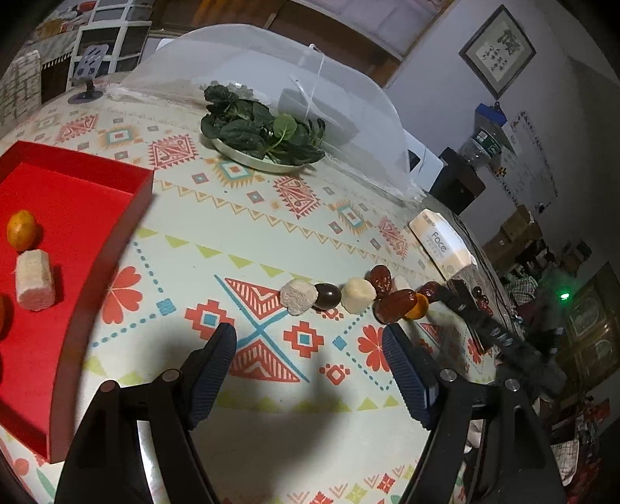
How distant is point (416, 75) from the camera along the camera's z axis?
3.491 feet

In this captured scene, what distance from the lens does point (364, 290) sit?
0.230 meters

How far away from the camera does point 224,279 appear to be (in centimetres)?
18.9

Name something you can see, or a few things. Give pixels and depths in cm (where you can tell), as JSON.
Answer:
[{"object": "orange", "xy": [417, 306]}, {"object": "pale chunk", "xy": [296, 297], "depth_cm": 19.1}, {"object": "clear mesh dome", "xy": [271, 76]}, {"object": "tissue pack", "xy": [441, 240], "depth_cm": 40.3}, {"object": "white chunk", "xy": [358, 295], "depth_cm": 22.4}, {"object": "red tray", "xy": [95, 216]}]

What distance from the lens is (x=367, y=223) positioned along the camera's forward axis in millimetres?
377

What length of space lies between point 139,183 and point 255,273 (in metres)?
0.142

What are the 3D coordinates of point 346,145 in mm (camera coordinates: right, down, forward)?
(72, -211, 438)

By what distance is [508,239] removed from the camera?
6.613 ft

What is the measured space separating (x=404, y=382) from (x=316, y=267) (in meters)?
0.182

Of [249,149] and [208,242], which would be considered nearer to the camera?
[208,242]

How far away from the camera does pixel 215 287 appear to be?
18.0 cm

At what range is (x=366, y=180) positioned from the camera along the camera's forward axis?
1.540ft

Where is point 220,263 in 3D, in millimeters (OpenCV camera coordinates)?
(-77, 9, 197)

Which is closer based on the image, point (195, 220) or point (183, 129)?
point (195, 220)

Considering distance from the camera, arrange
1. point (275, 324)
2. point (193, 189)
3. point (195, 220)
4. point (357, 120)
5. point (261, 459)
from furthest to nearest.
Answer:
point (357, 120) → point (193, 189) → point (195, 220) → point (275, 324) → point (261, 459)

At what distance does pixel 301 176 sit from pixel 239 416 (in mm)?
333

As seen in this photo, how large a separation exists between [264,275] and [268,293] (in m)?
0.019

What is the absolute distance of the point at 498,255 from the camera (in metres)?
2.108
